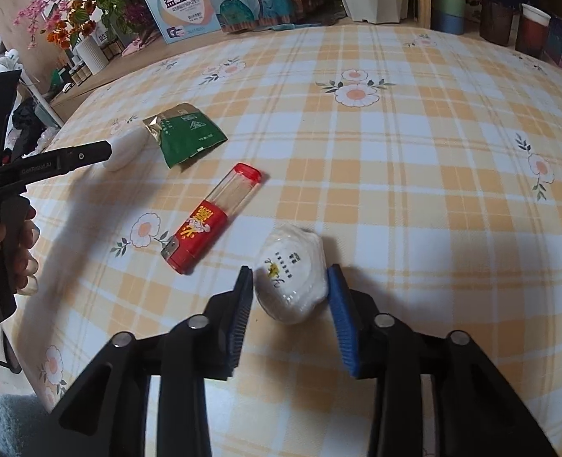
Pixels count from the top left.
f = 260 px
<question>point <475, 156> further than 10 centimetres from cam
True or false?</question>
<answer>True.</answer>
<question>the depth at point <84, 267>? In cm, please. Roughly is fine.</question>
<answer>Approximately 18 centimetres.</answer>
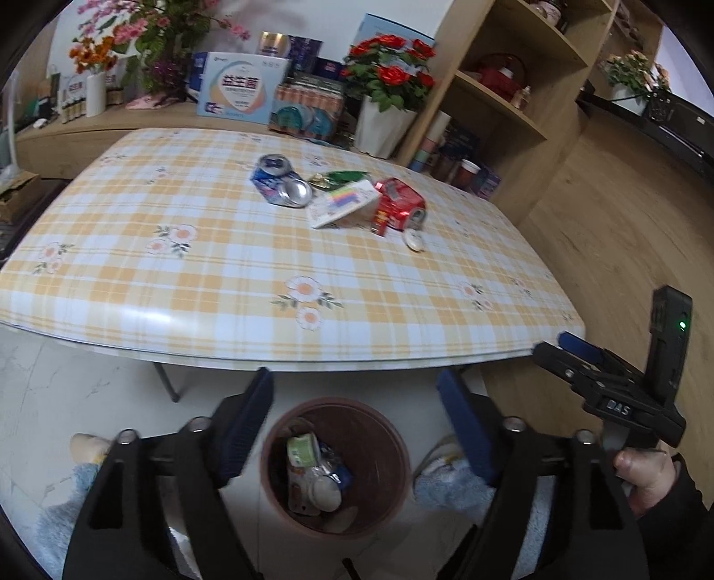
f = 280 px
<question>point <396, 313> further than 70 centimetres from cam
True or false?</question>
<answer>False.</answer>
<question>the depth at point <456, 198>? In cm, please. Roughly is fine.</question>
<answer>Approximately 73 centimetres.</answer>
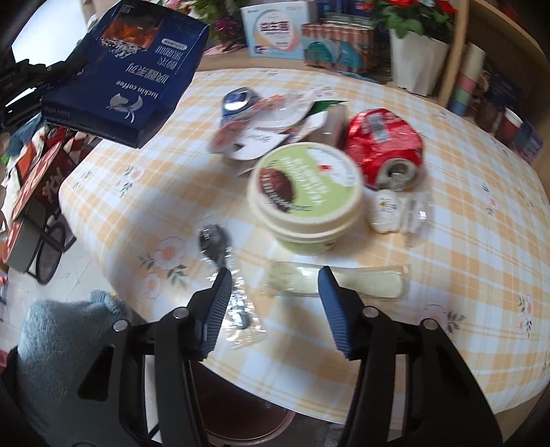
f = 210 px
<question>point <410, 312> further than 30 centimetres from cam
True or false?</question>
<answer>False.</answer>
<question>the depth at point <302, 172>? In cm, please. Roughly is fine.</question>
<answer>Approximately 15 centimetres.</answer>
